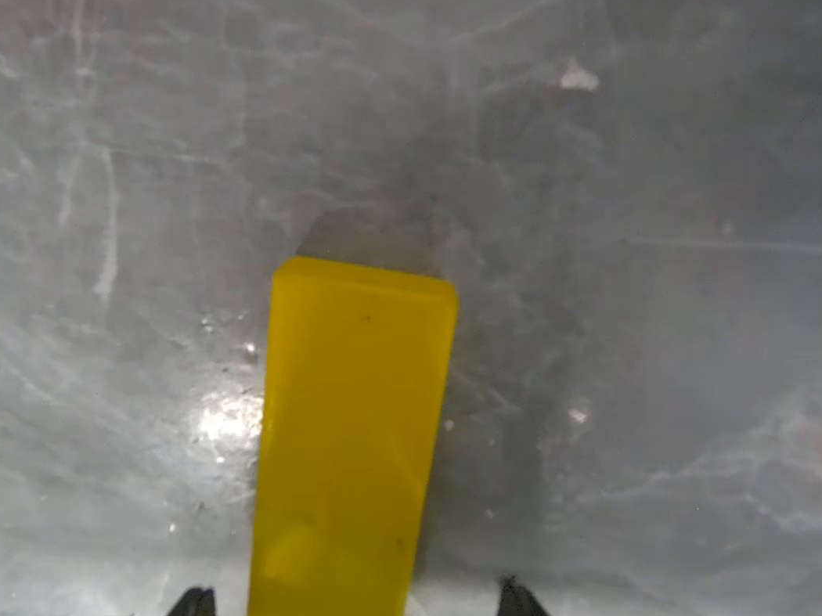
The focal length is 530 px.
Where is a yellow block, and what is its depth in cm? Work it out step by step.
Pixel: (361, 323)
Edge pixels: (257, 495), (420, 522)
Span in the image = sqrt((420 - 257)^2 + (522 - 495)^2) = 165 px
Physical span ≈ 2.8 cm
Depth = focal length * physical span / span in the image = 530 * 2.8 / 165 = 9.0 cm
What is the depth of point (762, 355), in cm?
9.4
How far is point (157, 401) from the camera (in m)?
0.11
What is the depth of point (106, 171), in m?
0.10
